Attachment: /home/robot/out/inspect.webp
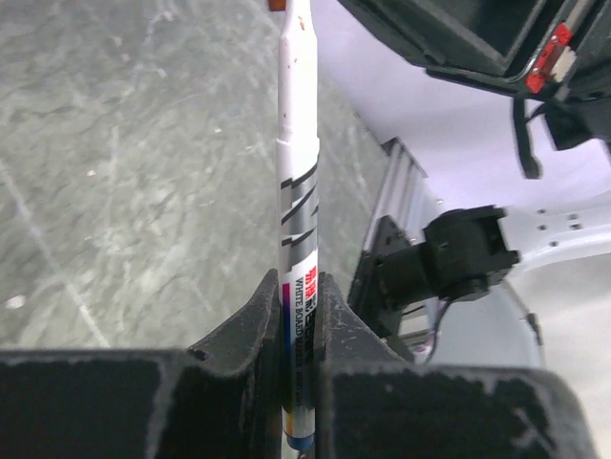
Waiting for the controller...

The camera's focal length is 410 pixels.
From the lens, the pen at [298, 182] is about 0.092 meters away.
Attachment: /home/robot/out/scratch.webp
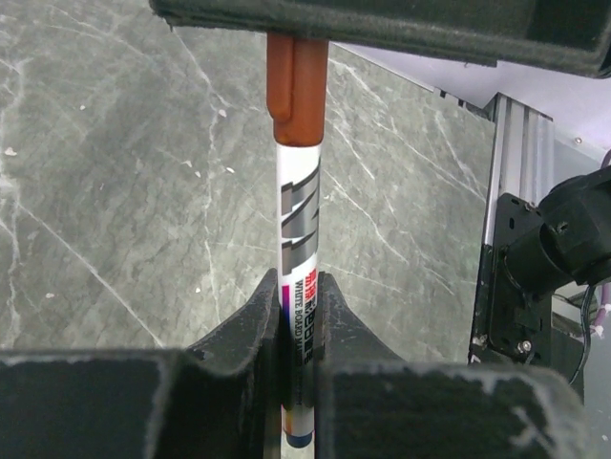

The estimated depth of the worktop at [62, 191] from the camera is 0.360 meters.
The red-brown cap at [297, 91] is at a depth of 0.085 meters.
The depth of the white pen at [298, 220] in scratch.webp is 0.097 meters.
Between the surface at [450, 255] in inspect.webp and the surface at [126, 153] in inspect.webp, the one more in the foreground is the surface at [126, 153] in inspect.webp.
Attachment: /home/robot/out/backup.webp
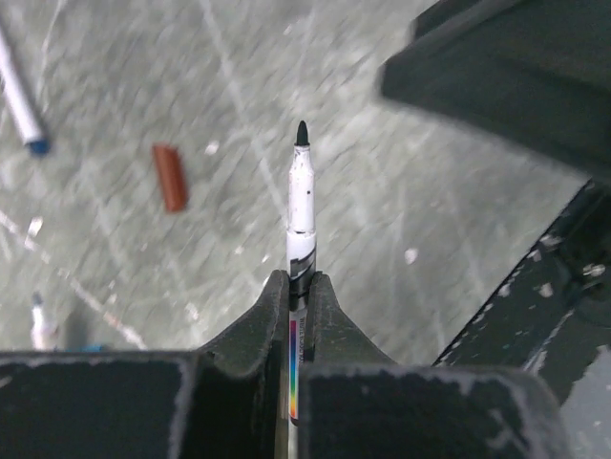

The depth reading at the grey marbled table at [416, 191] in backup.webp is 0.306 meters.
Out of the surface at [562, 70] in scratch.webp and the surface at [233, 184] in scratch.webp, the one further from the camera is the surface at [233, 184] in scratch.webp.
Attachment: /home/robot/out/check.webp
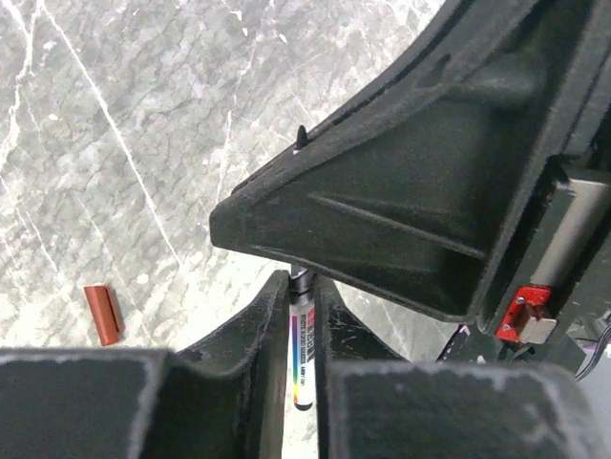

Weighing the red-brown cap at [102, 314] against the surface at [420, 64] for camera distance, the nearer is the surface at [420, 64].
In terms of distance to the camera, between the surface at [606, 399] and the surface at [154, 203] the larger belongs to the surface at [606, 399].
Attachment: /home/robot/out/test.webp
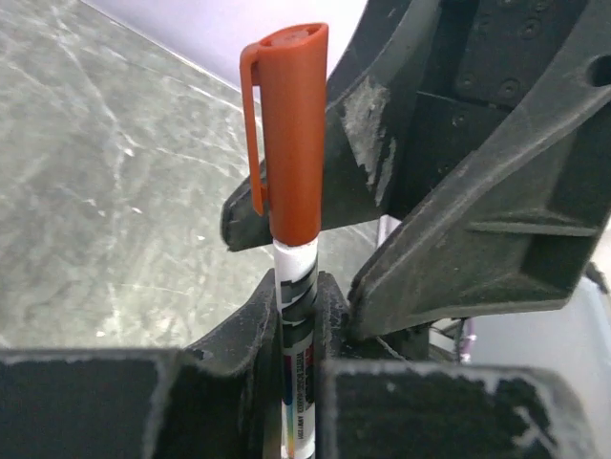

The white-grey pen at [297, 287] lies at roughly 0.097 meters from the camera.
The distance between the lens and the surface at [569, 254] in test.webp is 0.114 meters.
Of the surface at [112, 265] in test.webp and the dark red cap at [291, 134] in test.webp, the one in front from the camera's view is the dark red cap at [291, 134] in test.webp.
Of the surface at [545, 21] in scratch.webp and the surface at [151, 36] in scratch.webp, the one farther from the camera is the surface at [151, 36] in scratch.webp.
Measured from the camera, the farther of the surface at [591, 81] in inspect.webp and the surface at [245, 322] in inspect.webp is the surface at [591, 81] in inspect.webp.
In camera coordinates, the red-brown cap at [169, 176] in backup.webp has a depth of 0.255 meters.
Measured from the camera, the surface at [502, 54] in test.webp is 0.127 meters away.
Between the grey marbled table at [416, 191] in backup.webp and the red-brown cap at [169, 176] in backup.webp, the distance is 0.174 meters.
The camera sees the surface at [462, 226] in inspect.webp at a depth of 0.404 meters.
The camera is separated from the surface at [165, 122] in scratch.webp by 0.423 meters.
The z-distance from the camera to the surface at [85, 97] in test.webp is 0.462 meters.
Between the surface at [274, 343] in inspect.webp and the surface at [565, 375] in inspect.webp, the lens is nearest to the surface at [274, 343] in inspect.webp.
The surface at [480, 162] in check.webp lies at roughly 0.092 meters from the camera.
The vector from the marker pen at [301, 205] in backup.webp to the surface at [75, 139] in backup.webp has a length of 0.190 meters.
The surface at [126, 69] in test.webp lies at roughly 0.516 meters from the camera.
